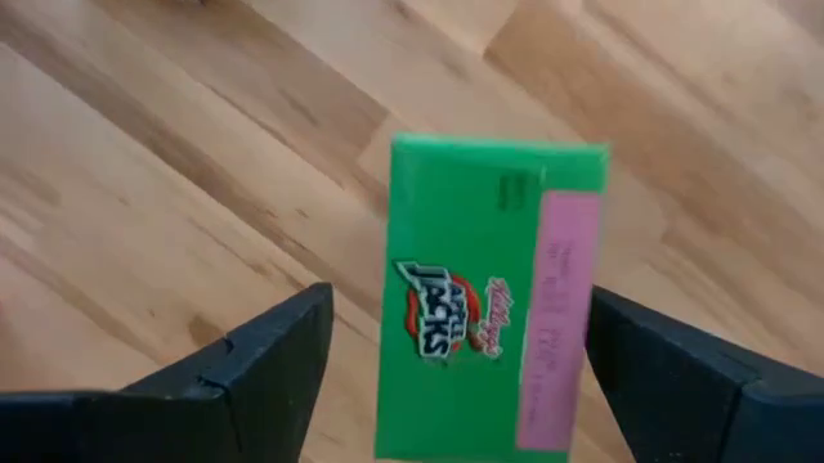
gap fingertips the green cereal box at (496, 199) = 3.9 centimeters
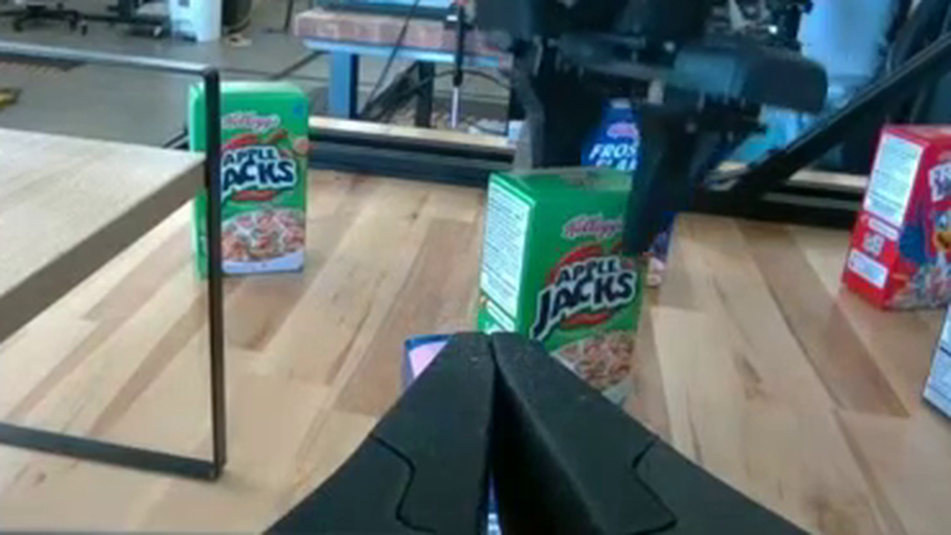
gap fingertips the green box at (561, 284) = 29.0 centimeters
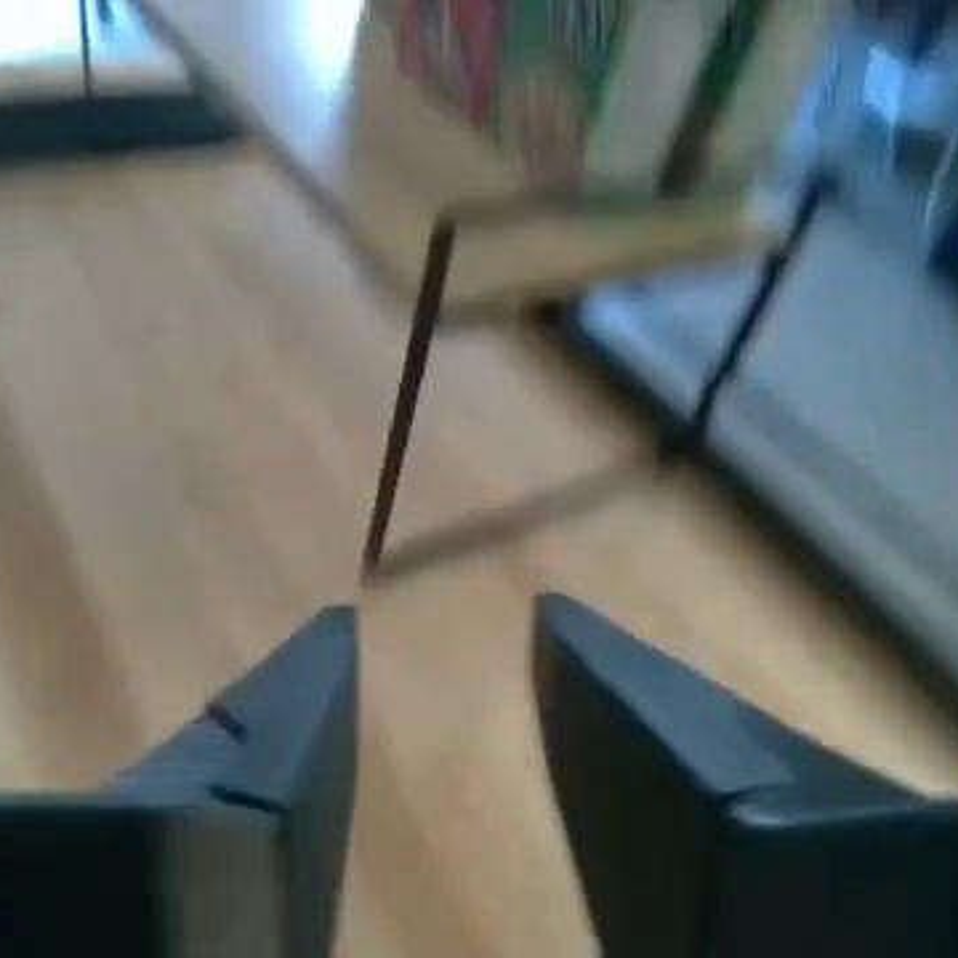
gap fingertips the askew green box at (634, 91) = 27.4 centimeters
